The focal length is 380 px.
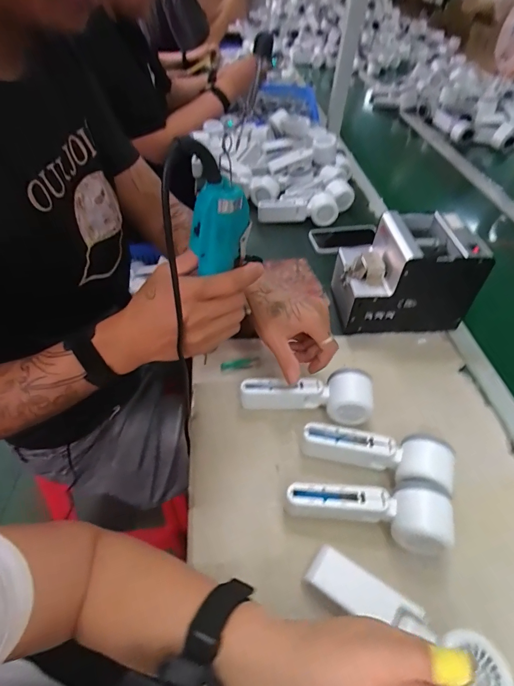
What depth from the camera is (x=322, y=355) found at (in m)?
0.473

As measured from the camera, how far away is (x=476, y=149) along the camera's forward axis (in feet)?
3.649

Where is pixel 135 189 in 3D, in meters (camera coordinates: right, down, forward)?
(-0.172, -0.217, 0.540)

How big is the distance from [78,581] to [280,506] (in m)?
0.202

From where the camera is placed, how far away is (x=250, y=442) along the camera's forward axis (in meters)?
0.463

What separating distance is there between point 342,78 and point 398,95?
1.117ft

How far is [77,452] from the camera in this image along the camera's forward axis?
57.6cm

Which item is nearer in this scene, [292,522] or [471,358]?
[292,522]

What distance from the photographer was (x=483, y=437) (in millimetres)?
484

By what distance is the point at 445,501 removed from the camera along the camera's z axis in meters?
0.377

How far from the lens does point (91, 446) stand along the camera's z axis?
22.82 inches

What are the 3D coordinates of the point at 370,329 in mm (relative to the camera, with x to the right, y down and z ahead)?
(174, -21, 586)

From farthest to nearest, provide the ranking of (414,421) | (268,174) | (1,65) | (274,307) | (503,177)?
(503,177)
(268,174)
(414,421)
(274,307)
(1,65)

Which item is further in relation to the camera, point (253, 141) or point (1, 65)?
point (253, 141)

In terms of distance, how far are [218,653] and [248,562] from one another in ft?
0.419

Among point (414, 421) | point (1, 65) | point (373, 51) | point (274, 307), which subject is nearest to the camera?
point (1, 65)

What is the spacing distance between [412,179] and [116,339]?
211.1 centimetres

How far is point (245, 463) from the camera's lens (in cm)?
44.4

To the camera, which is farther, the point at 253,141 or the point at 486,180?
the point at 486,180

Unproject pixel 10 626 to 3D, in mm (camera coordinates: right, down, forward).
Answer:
(-147, 170, 229)

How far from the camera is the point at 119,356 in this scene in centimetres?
38.5

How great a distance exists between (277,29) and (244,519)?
6.038 ft

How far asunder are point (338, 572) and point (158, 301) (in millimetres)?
305
